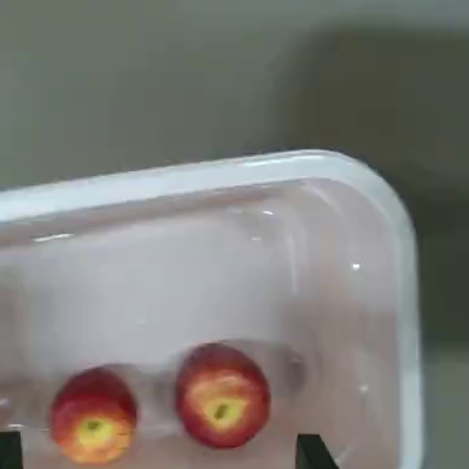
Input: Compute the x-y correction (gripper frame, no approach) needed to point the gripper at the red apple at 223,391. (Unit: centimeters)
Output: 3 cm right and 5 cm down
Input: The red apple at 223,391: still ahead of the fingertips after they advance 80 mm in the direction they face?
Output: Yes
